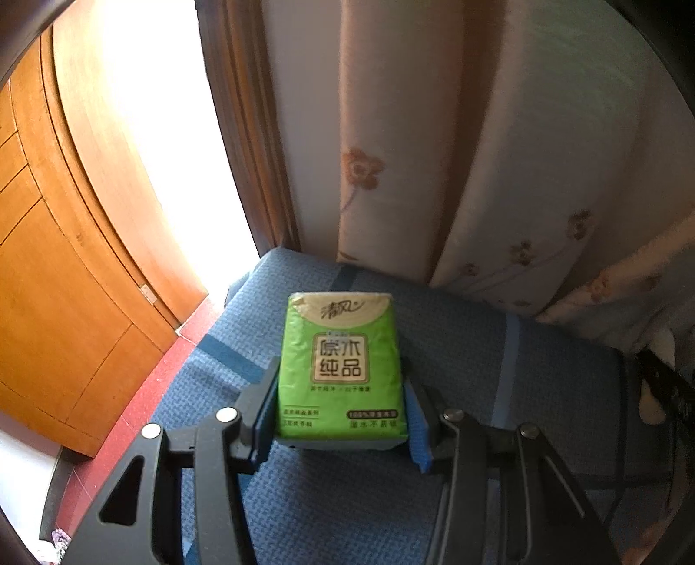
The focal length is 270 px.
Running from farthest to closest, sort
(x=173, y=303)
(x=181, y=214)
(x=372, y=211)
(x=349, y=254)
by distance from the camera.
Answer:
(x=173, y=303)
(x=181, y=214)
(x=349, y=254)
(x=372, y=211)

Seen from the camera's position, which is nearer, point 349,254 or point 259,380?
point 259,380

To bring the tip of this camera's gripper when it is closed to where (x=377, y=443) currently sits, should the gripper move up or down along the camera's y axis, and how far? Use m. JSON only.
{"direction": "down", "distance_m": 0.018}

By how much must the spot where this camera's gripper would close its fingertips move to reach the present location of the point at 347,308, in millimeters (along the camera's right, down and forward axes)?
(3, -30, -16)

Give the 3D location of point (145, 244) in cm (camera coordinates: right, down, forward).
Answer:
(-71.7, -19.6, 77.3)

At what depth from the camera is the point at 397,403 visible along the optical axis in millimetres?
87

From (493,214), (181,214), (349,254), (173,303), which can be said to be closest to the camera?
(493,214)

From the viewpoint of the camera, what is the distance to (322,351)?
10.0cm

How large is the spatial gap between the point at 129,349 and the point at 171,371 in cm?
21.7

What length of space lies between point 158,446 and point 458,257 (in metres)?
0.123

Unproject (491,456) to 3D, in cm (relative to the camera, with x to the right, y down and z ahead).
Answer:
(4.5, 4.8, 5.9)

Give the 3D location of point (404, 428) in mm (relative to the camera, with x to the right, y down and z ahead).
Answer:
(22, 45, 82)

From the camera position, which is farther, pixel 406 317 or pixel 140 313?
pixel 140 313

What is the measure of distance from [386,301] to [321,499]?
0.288ft

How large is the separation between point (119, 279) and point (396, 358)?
3.309ft

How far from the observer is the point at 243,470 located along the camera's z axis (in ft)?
0.201

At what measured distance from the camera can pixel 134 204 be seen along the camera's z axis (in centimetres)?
66.9

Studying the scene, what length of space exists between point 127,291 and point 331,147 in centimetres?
99.9

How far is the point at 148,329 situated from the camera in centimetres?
88.5

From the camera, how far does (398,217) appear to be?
9.5 cm

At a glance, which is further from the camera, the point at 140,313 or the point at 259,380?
the point at 140,313

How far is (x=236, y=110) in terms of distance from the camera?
0.414 feet

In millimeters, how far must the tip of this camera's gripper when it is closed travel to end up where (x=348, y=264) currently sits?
52

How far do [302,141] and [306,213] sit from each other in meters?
0.051

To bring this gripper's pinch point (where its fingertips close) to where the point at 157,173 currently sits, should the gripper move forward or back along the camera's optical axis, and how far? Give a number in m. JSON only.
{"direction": "forward", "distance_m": 0.498}

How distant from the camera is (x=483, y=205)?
2.93 inches

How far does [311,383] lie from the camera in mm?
91
